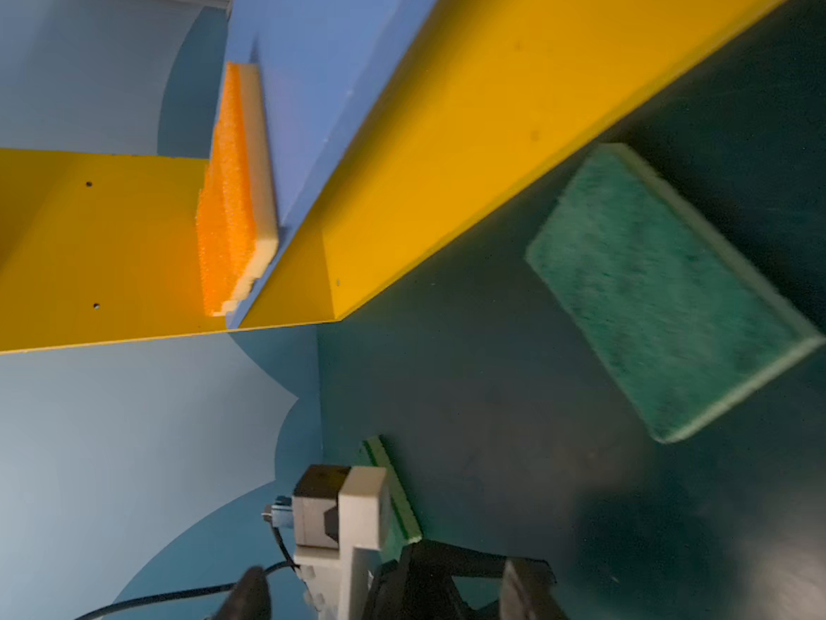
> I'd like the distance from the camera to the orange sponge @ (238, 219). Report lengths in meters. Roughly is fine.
About 0.30 m.
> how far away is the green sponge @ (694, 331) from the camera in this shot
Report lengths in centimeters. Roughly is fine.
About 19 cm.
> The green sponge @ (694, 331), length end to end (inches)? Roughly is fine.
About 5 in.
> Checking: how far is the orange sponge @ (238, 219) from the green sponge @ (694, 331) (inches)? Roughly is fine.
About 10 in.
